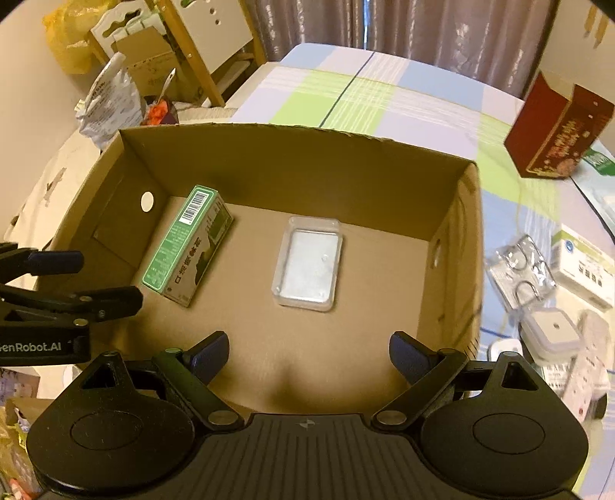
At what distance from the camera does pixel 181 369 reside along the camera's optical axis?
78 millimetres

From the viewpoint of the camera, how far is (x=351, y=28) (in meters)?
0.996

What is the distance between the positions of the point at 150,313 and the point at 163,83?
0.934m

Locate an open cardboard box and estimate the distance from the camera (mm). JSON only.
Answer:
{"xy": [292, 162], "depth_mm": 230}

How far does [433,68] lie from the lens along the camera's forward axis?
0.397 meters

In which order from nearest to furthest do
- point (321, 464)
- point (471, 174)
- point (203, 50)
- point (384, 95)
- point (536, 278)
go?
point (321, 464) → point (471, 174) → point (536, 278) → point (384, 95) → point (203, 50)

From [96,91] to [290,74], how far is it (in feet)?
2.283

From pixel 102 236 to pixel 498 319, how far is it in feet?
1.349

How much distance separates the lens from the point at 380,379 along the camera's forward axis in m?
0.239

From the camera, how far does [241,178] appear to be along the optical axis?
27.0 cm

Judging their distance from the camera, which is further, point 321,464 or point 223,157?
point 223,157

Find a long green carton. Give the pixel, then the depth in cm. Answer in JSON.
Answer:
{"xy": [181, 246], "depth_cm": 24.5}

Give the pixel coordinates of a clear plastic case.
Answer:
(309, 264)

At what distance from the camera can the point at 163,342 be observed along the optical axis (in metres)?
0.270

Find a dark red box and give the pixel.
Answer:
(557, 131)

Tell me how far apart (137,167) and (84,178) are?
855 mm

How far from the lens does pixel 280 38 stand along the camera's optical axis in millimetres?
1149

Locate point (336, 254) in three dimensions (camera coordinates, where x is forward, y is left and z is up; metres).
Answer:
(0.279, -0.029, 0.012)

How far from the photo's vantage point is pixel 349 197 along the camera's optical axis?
0.256 m

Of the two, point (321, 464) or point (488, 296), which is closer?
point (321, 464)

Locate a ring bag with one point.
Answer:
[519, 265]

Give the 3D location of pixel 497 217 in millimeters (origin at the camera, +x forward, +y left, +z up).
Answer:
(283, -225, 58)
